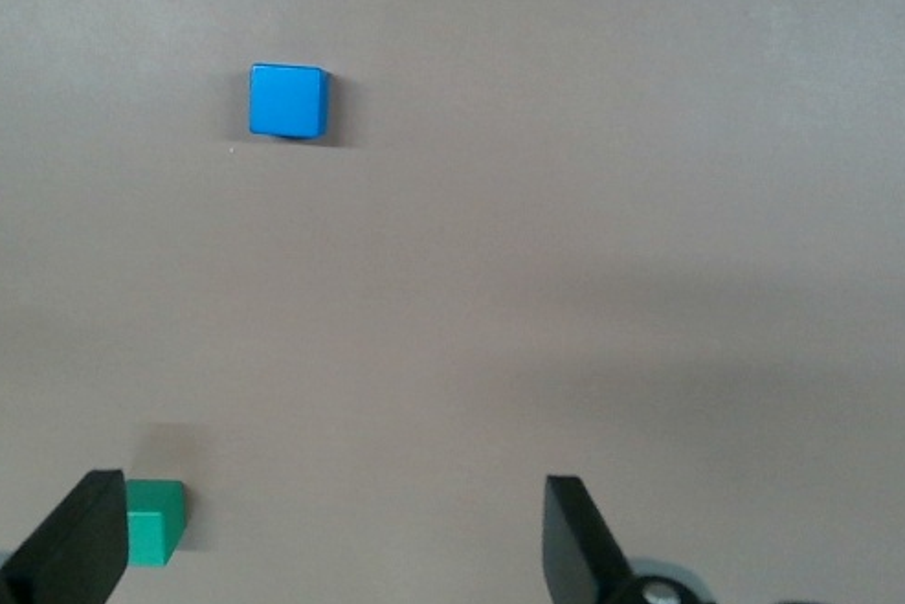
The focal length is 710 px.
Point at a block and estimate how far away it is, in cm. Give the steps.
Position in the image: (289, 94)
Endpoints: (250, 101), (327, 101)
Apparent span = 327 - 250 = 77 px
True span ≈ 5.5 cm
Distance from the camera = focal length · true span / apparent span = 710 · 5.5 / 77 = 50.7 cm
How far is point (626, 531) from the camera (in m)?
0.600
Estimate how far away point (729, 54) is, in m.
0.533
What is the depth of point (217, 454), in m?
0.601
